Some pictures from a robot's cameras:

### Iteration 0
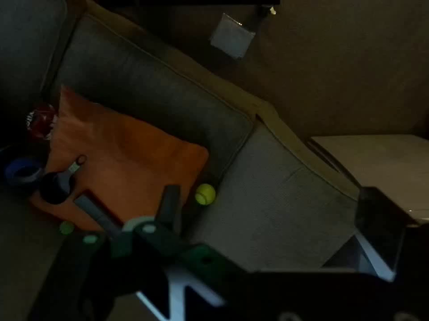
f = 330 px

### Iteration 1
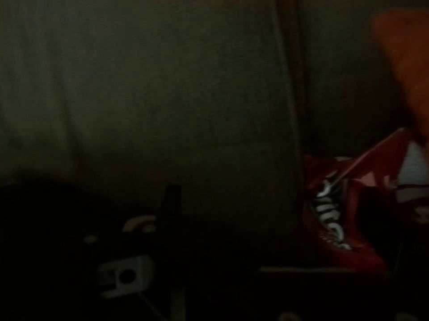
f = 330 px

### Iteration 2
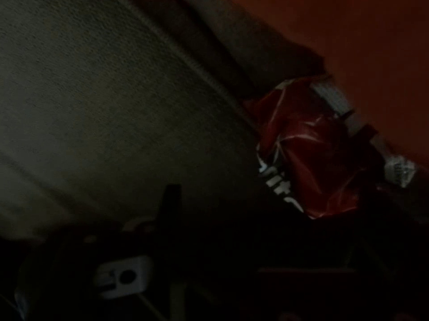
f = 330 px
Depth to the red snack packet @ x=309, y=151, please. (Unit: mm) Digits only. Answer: 195
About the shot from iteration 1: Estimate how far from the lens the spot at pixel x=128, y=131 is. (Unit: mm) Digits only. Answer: 363
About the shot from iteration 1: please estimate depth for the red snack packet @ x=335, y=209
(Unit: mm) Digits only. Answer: 245
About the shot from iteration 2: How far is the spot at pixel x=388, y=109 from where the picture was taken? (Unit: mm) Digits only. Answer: 114
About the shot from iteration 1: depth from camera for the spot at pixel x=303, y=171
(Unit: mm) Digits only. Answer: 319
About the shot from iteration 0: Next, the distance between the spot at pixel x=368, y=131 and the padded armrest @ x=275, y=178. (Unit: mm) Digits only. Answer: 1040
